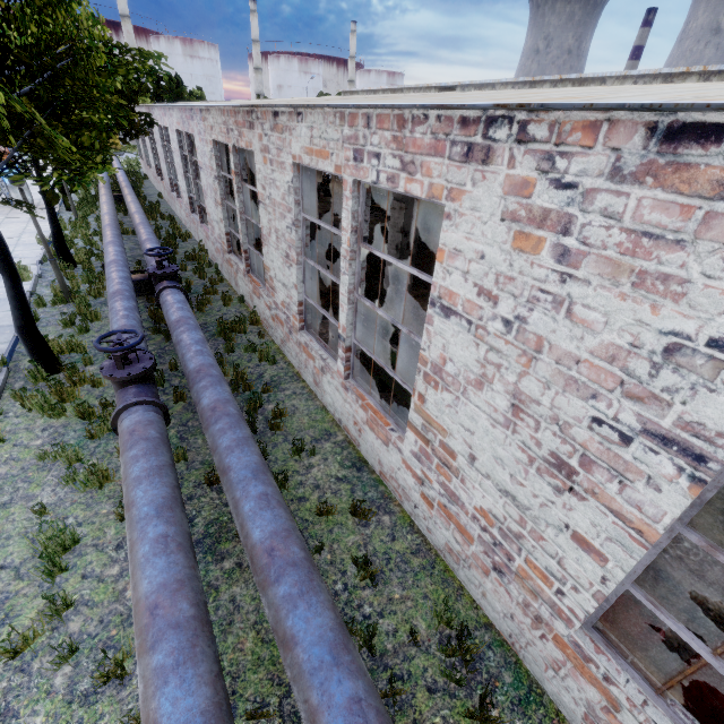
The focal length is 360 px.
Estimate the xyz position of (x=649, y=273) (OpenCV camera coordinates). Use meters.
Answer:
(1.71, -0.53, 2.15)

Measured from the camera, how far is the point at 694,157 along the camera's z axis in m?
1.87

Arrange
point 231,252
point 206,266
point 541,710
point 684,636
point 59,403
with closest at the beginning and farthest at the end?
point 684,636, point 541,710, point 59,403, point 231,252, point 206,266

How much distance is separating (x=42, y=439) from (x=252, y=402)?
11.5 feet

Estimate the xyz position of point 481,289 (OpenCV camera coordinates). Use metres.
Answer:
(1.07, -0.65, 3.25)

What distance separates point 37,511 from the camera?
497 centimetres

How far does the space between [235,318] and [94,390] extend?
397 centimetres

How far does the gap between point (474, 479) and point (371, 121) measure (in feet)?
13.4

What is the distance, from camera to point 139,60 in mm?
5711

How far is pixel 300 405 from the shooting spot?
7.37 meters

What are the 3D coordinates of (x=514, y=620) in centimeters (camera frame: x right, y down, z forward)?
(166, 283, 396)

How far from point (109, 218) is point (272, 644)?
15512 millimetres

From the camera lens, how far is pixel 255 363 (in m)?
8.52

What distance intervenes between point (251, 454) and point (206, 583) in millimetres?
1649

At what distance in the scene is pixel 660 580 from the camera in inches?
187

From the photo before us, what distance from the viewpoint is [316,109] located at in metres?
4.91

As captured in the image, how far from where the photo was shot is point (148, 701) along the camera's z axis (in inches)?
105

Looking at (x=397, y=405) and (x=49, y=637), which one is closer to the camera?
(x=49, y=637)

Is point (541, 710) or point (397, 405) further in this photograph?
point (397, 405)

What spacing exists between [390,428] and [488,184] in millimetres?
3490

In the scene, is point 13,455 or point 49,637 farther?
point 13,455

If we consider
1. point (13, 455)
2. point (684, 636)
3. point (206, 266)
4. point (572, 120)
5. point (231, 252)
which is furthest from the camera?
point (206, 266)

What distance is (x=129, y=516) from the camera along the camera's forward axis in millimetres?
3879
